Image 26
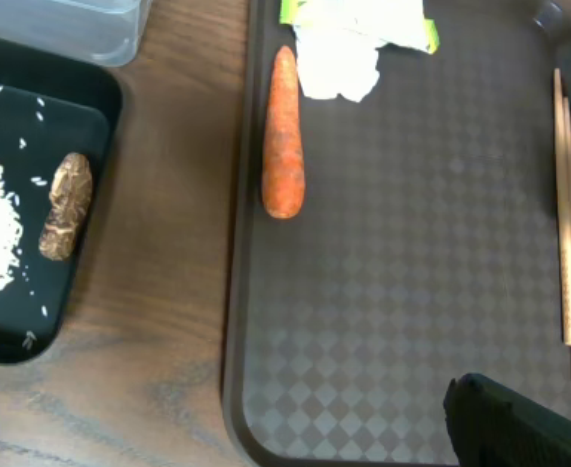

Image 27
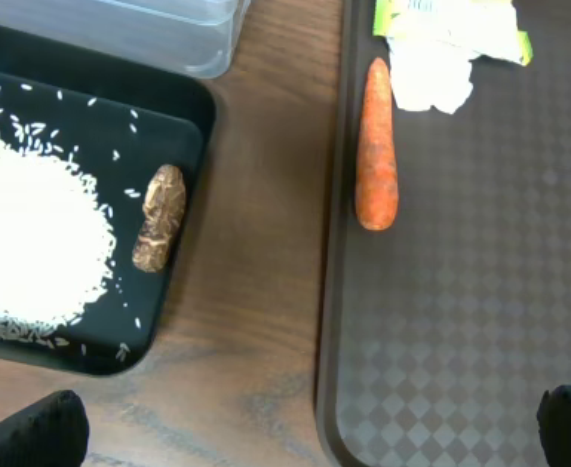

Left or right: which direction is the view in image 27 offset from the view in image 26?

Left.

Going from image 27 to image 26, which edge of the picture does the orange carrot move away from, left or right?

Right.

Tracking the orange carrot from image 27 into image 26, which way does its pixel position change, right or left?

Left.

